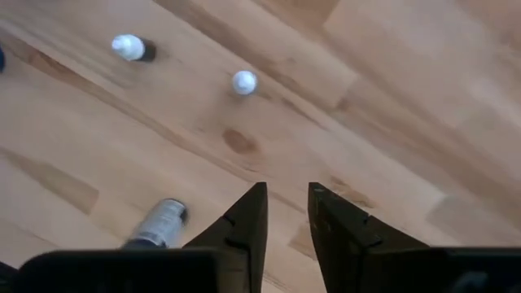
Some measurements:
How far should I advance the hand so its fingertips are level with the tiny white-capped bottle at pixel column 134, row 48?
112 mm
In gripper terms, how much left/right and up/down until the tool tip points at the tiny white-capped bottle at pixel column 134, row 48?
108 mm to the left; 56 mm up
